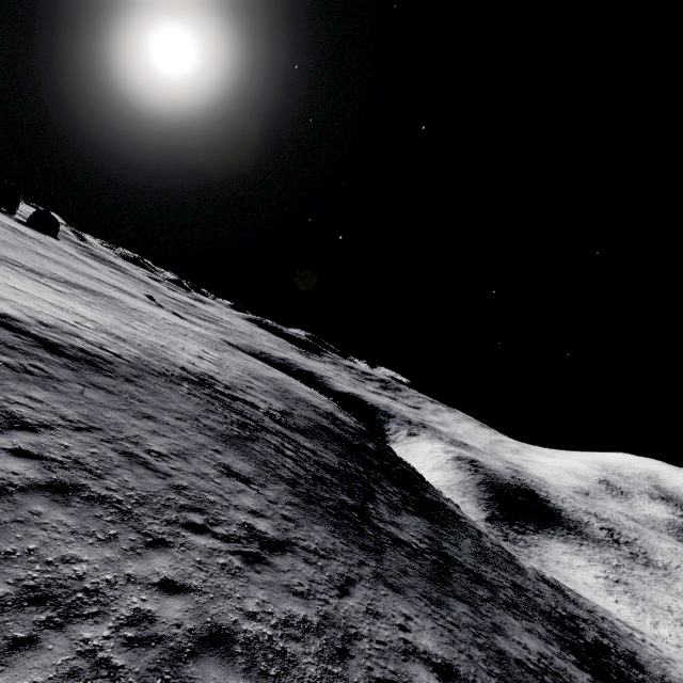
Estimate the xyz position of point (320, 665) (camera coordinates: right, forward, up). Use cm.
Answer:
(-40, 664, -630)

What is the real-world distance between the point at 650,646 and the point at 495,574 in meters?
19.4

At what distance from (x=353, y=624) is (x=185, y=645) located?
4641 millimetres

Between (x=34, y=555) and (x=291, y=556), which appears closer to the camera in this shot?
(x=34, y=555)

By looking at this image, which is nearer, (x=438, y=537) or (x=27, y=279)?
(x=438, y=537)

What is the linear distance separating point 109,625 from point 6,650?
1185 mm

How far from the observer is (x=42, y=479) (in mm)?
6625

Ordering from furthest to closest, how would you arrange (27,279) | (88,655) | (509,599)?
(27,279)
(509,599)
(88,655)

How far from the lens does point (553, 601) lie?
23281 mm

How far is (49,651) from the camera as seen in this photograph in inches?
168

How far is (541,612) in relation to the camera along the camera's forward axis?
1973 cm

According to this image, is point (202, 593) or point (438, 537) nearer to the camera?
point (202, 593)

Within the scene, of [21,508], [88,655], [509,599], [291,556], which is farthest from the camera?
[509,599]

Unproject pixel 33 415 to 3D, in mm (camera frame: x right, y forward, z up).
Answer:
(-7572, 8398, -1824)

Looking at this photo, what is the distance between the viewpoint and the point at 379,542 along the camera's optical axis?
14.0 meters

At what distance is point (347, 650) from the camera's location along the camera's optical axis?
24.5ft

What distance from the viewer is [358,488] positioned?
18.7 metres

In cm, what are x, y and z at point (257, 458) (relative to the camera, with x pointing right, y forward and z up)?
(-344, 1401, -479)

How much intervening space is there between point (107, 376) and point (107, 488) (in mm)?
6928

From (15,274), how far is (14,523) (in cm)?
2330

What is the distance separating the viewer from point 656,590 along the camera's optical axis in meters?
61.5

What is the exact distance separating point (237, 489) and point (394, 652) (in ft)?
19.6

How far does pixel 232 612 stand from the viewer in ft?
21.2
